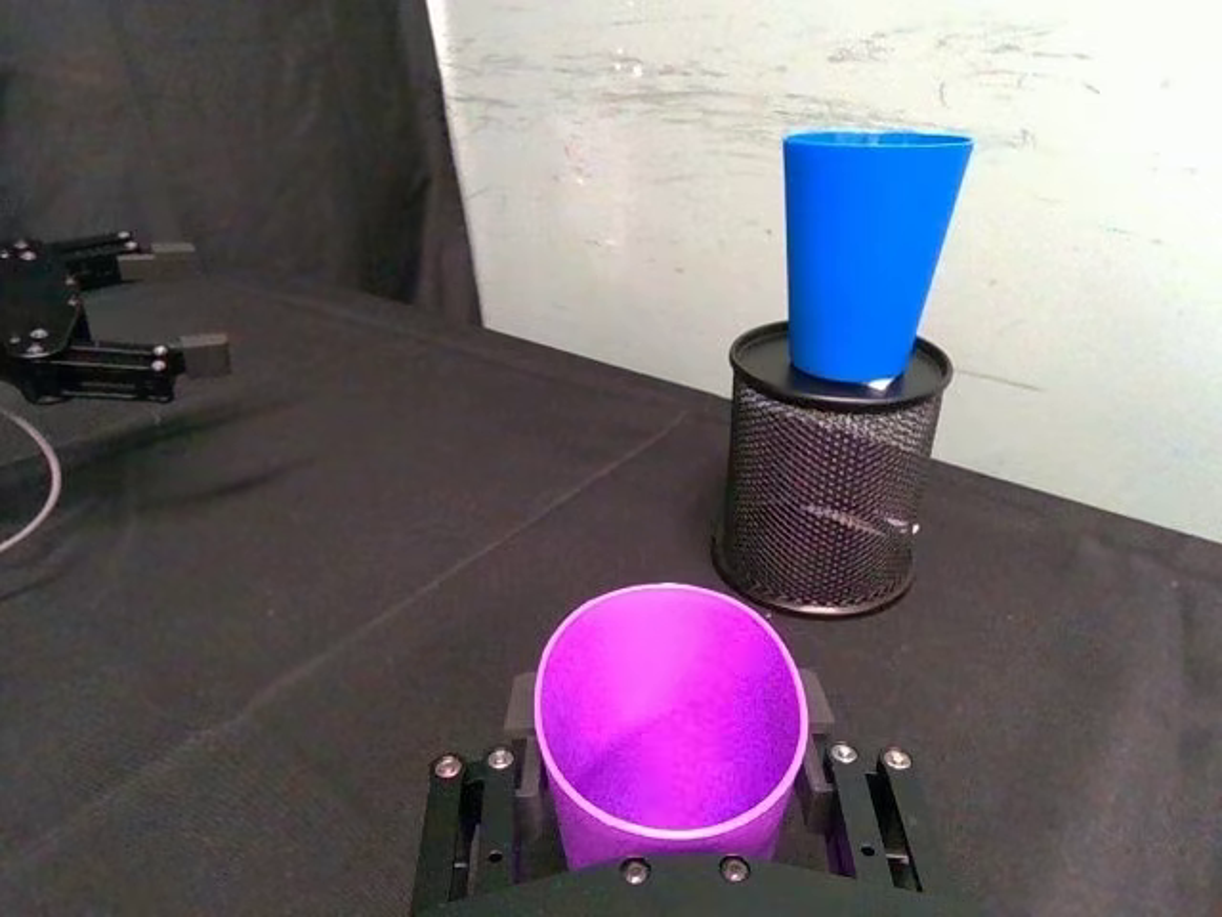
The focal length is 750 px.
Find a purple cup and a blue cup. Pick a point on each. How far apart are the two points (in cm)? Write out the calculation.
Purple cup: pixel (669, 736), depth ≈ 17.5 cm
Blue cup: pixel (873, 249), depth ≈ 24.8 cm
Difference across the image ≈ 15.3 cm
Depth difference = 24.8 - 17.5 = 7.3 cm
Straight-line distance = sqrt(difference across the image^2 + depth difference^2) = sqrt(15.3^2 + 7.3^2) = 17.0 cm
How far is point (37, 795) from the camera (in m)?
0.237
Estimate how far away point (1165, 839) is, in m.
0.219
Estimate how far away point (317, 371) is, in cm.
55.4
